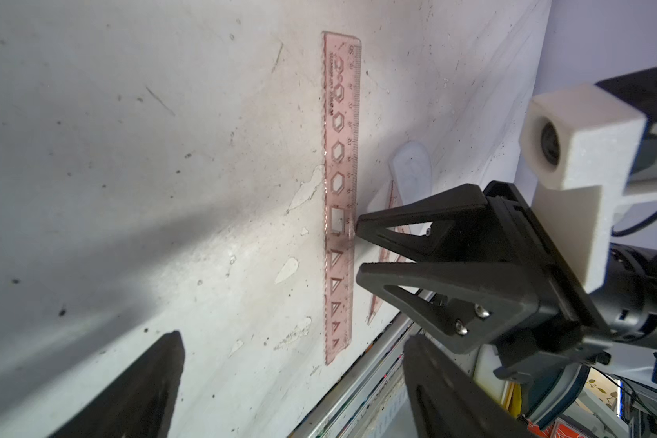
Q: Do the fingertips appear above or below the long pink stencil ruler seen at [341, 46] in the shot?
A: below
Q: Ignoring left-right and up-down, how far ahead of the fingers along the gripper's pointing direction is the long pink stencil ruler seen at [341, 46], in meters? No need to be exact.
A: 0.10
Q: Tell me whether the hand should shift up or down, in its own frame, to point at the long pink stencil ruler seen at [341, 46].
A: up
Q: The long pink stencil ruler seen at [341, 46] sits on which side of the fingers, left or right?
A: right
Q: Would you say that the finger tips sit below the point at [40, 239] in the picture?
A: yes
